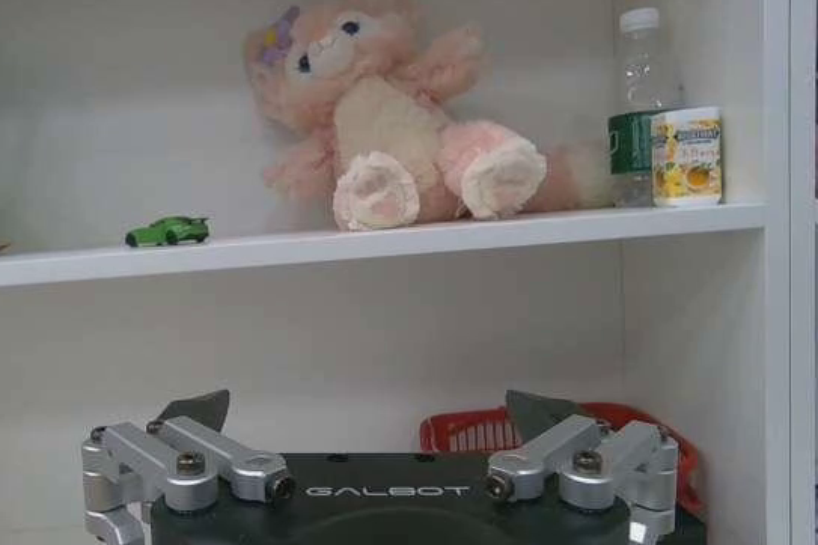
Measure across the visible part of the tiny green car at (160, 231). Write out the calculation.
Actual size: about 7.7 cm
Edge pixels: (126, 235), (208, 227)
Apparent size = sqrt((208 - 126)^2 + (235 - 227)^2) = 82 px
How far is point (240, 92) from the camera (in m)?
0.67
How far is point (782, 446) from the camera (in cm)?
46.0
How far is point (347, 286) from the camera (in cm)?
69.2
